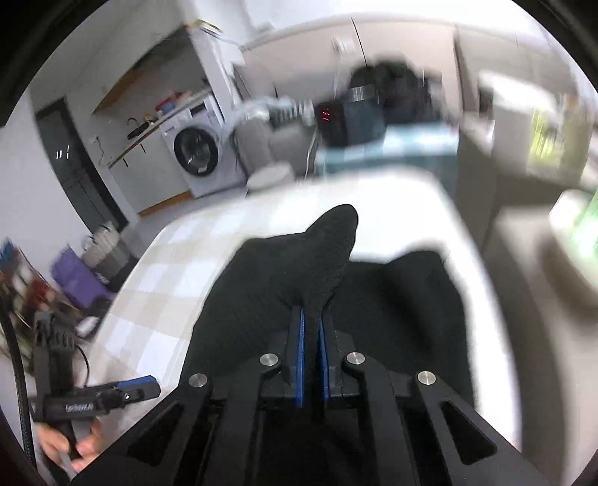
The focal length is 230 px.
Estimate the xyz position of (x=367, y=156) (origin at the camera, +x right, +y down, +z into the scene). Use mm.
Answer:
(221, -364, 774)

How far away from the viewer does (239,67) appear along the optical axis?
4.840ft

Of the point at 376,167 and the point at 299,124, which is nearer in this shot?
the point at 376,167

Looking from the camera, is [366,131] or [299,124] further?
[299,124]

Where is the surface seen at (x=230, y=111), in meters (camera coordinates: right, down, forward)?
(-0.648, -1.214, 1.590)

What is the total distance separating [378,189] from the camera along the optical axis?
0.381m

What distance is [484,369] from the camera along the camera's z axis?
0.151m

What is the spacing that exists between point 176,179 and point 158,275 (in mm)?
2506

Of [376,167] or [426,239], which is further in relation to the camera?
[376,167]

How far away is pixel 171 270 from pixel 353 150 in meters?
0.782

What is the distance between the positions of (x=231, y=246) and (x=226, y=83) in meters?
1.862

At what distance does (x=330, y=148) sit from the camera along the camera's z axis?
91.0cm

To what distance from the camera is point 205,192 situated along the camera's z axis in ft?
7.420

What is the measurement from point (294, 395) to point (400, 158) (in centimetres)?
86.6

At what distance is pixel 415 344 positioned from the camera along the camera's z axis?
15.7cm

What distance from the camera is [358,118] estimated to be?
73.5 cm

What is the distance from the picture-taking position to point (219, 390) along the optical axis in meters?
0.062

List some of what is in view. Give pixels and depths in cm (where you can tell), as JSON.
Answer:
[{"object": "black garment", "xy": [283, 269]}, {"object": "washing machine", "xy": [194, 153], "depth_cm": 188.1}]
